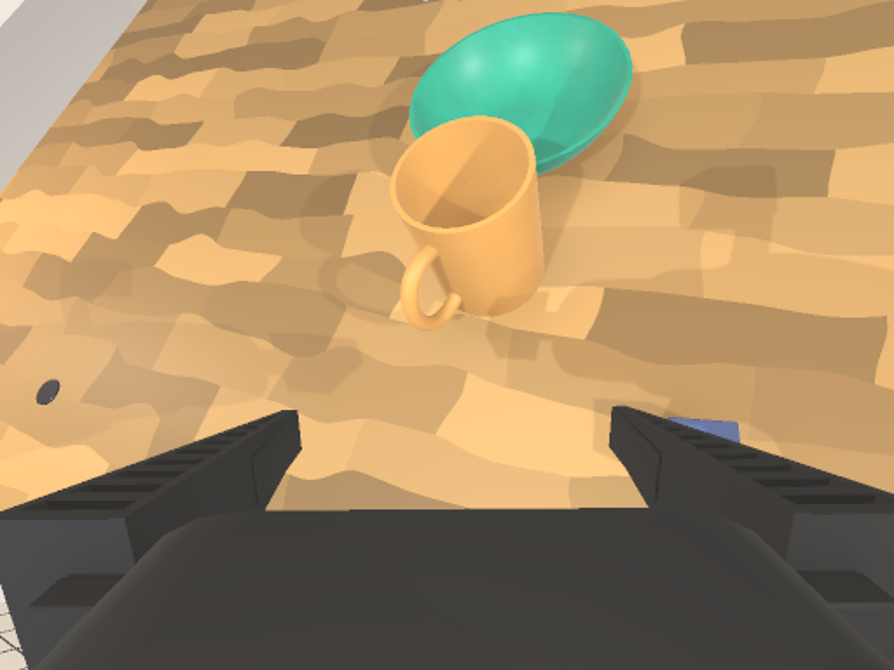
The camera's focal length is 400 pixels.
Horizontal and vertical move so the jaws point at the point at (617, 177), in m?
right: 0.123; up: 0.103
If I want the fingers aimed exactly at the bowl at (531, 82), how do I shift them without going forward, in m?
right: 0.068; up: 0.190
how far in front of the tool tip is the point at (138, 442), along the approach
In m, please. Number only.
0.179
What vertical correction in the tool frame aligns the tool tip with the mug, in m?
up: 0.088
